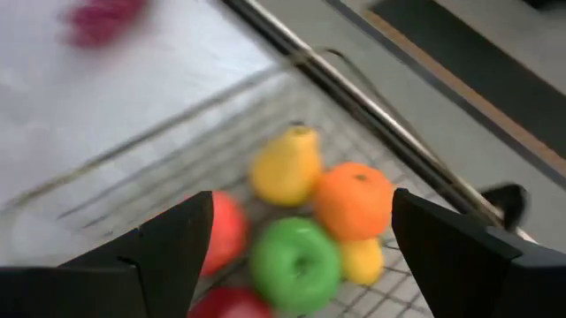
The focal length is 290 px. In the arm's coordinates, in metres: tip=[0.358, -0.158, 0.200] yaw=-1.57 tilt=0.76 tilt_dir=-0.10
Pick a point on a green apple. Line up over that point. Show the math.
Green apple: pixel (294, 259)
Spot straight below the gripper: (278, 245)
Offset right in the picture ≈ 0.013 m
Offset up in the picture ≈ -0.010 m
Picture right, in the arm's axes = (cos(yaw), sin(yaw)) = (cos(-1.57), sin(-1.57)) = (0.001, -1.000)
Picture up, in the arm's axes = (-sin(yaw), cos(yaw)) = (1.000, 0.001)
Move = offset right × picture right + offset up × picture up = 0.013 × (0.001, -1.000) + (-0.010) × (1.000, 0.001) = (-0.010, -0.013) m
Target = tip + move = (0.358, -0.158) + (-0.010, -0.013) = (0.348, -0.171) m
Length of the move = √((-0.010)² + (-0.013)²) = 0.016 m
Lined up to begin with (within 0.02 m)? 0.016 < 0.02, so yes
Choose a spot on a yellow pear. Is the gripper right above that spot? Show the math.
Yellow pear: pixel (287, 165)
Spot straight below the gripper: (278, 245)
Offset right in the picture ≈ 0.008 m
Offset up in the picture ≈ 0.069 m
Picture right, in the arm's axes = (cos(yaw), sin(yaw)) = (cos(-1.57), sin(-1.57)) = (0.001, -1.000)
Picture up, in the arm's axes = (-sin(yaw), cos(yaw)) = (1.000, 0.001)
Move = offset right × picture right + offset up × picture up = 0.008 × (0.001, -1.000) + 0.069 × (1.000, 0.001) = (0.069, -0.008) m
Target = tip + move = (0.358, -0.158) + (0.069, -0.008) = (0.427, -0.166) m
Length of the move = √(0.069² + (-0.008)²) = 0.069 m
Lined up (within 0.02 m)? 0.069 ≥ 0.02, so no
